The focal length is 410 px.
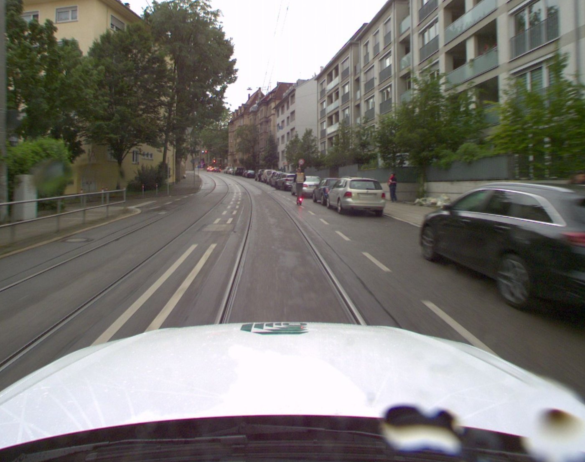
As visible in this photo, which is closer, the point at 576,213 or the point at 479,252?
the point at 576,213

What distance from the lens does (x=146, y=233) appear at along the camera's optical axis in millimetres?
10385

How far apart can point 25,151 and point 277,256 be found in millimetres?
10329

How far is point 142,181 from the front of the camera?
111ft

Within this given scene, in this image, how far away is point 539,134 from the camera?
555 inches

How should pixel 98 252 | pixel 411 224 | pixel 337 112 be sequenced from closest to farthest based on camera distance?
pixel 98 252
pixel 411 224
pixel 337 112

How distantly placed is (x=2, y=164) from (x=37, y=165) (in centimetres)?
229

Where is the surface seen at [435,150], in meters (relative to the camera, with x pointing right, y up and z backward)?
(6.66, 3.78, -19.17)

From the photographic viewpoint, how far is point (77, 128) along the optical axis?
2759cm

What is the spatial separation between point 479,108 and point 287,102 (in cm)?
5484

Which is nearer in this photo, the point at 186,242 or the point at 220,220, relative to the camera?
the point at 186,242

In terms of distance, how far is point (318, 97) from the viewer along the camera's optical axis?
5690 cm

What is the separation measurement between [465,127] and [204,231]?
575 inches

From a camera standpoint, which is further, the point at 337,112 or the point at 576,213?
the point at 337,112

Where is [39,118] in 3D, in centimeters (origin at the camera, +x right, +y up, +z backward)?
(-1345, 582, -2002)

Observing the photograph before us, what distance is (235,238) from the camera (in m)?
9.64

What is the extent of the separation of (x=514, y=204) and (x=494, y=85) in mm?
19745

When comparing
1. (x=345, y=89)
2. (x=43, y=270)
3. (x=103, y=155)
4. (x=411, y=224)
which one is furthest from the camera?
(x=345, y=89)

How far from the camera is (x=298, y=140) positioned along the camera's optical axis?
57059 mm

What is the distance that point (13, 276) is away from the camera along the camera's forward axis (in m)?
6.09

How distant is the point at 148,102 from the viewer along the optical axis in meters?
34.4

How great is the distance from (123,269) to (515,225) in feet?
18.7

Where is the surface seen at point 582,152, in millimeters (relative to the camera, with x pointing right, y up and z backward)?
(9610, 2648, -13876)
